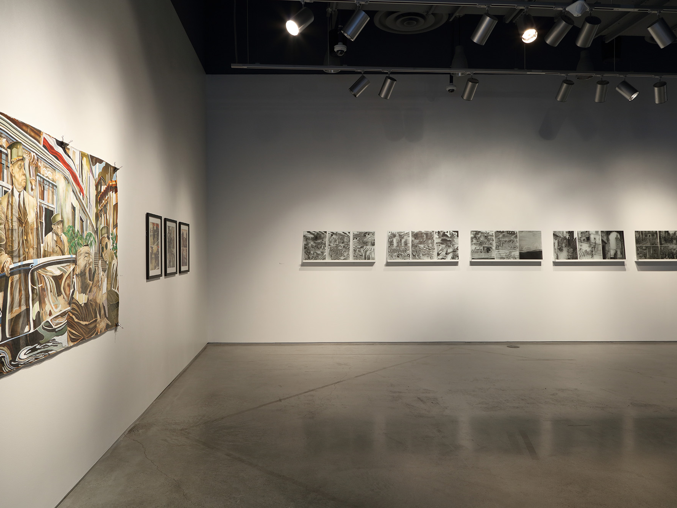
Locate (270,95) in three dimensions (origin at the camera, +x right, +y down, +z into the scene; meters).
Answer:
(-1.16, -2.70, 7.67)

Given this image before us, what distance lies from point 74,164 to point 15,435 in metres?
1.65

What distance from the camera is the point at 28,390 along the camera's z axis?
2364 millimetres

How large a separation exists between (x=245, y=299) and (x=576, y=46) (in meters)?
7.18

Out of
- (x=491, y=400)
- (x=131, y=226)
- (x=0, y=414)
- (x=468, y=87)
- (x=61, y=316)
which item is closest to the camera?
(x=0, y=414)

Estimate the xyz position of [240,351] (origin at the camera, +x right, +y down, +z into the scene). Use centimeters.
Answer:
(-155, 155, 709)

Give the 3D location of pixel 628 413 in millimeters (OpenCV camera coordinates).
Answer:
(2795, 1539, 4415)

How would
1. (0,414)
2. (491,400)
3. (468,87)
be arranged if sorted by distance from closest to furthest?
(0,414)
(491,400)
(468,87)

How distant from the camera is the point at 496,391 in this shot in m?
5.08

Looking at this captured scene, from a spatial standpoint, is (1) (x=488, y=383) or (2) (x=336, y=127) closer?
(1) (x=488, y=383)

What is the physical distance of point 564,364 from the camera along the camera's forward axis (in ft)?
20.8

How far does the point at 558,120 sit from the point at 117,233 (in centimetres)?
735

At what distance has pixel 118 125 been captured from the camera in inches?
146

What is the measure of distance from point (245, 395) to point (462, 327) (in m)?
4.25

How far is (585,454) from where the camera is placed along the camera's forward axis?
350cm

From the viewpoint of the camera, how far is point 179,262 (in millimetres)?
5568

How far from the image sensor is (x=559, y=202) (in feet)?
25.7

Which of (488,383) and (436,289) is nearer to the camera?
(488,383)

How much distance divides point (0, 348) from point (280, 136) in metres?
6.10

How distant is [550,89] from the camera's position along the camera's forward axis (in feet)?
25.8

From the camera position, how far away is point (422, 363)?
20.9 feet

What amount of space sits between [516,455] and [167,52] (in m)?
5.37

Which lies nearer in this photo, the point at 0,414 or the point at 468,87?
the point at 0,414
